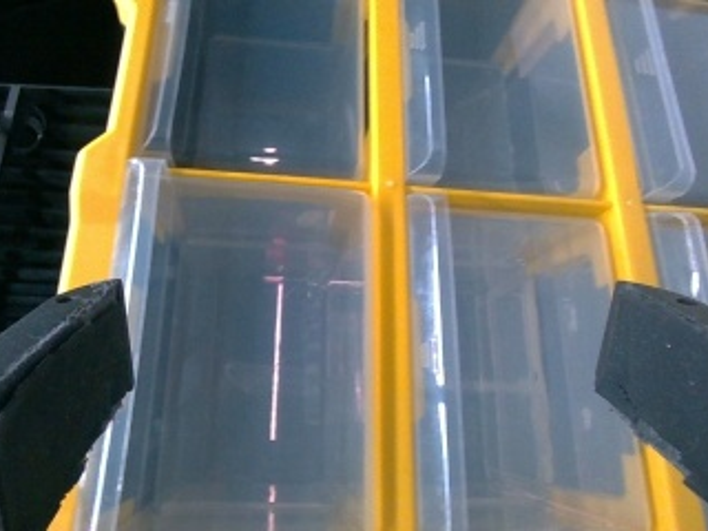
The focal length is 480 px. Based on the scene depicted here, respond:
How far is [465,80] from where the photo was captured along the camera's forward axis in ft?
0.67

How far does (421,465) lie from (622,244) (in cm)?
11.4

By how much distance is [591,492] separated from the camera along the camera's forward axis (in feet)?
0.54

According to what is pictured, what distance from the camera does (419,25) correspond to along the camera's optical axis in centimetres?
19.7

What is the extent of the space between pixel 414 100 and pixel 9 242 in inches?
86.84

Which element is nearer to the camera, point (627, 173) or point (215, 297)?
point (215, 297)

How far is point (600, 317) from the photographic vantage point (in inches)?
7.28

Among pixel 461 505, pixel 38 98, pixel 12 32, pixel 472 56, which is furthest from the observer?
pixel 38 98

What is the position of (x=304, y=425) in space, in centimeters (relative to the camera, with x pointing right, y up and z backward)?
(-1.6, -5.1, -15.1)

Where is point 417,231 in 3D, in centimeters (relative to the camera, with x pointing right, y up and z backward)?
(2.2, 1.2, -17.2)

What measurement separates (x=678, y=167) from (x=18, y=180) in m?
2.32

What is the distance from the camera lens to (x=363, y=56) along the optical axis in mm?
198

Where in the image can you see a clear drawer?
(253,366)

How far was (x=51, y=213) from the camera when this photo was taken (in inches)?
75.81

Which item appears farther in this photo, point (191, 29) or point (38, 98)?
point (38, 98)

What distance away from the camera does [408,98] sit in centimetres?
18.7

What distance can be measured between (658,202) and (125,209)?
0.20 m

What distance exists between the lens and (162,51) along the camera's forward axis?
0.555ft
